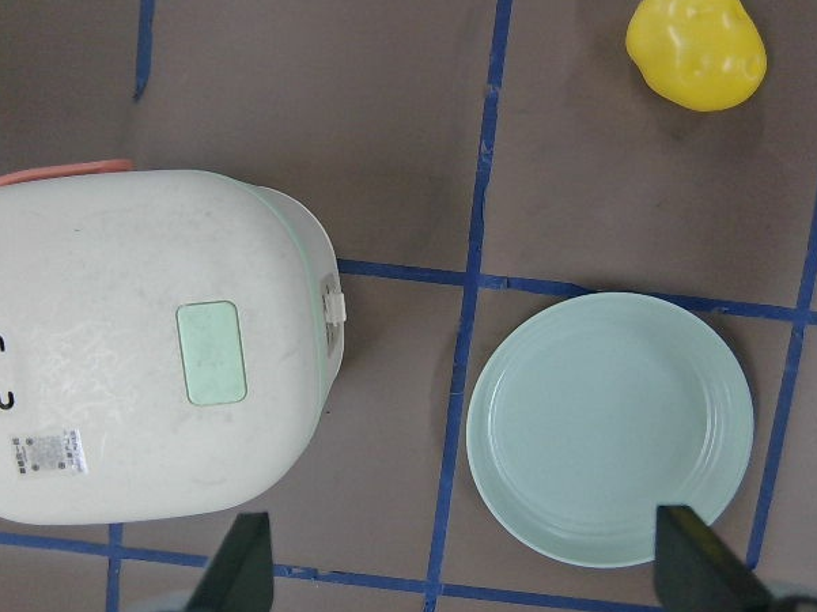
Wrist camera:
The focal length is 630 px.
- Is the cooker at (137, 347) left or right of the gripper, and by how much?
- 5.1 in to the left
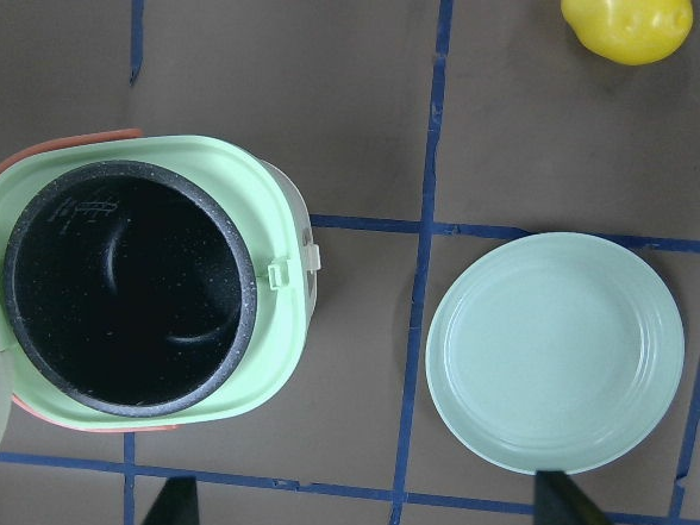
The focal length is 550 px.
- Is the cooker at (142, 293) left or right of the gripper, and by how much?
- 5.6 in to the left
